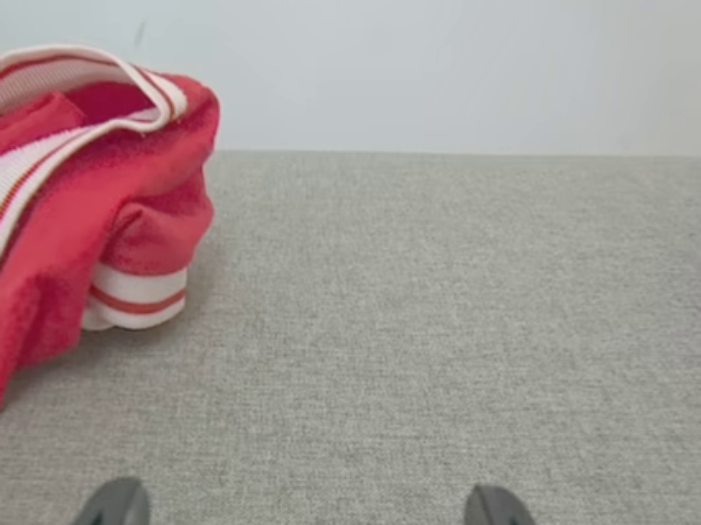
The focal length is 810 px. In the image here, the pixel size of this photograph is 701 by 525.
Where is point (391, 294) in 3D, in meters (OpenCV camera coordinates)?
(0.013, 0.011, 0.262)

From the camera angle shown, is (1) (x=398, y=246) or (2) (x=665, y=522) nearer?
(2) (x=665, y=522)

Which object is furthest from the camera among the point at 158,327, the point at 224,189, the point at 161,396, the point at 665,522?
the point at 224,189

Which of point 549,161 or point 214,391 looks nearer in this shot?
point 214,391

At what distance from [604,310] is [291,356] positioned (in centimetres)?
10.4

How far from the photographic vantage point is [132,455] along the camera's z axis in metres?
0.188

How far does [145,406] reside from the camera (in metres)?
0.203

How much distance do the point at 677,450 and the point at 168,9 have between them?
52.8 centimetres

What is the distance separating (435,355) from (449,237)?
0.081m

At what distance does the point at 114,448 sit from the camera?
0.189 m

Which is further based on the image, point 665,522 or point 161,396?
point 161,396

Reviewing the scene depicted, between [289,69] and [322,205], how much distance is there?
35.2 centimetres

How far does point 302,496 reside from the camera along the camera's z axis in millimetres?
181

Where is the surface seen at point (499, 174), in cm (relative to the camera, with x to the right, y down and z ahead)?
(6.6, -3.8, 37.7)

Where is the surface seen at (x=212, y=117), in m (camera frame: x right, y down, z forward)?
(-0.038, -0.039, 0.229)

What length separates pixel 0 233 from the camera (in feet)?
0.654

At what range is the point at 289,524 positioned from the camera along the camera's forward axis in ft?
0.570

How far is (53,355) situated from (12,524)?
6.0 cm

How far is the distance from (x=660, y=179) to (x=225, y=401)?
253 millimetres

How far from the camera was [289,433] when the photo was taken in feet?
0.651

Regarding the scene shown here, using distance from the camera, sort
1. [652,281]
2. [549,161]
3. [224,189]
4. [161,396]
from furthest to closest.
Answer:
[549,161]
[224,189]
[652,281]
[161,396]

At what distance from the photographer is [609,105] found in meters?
0.680

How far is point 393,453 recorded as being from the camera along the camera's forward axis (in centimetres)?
19.5
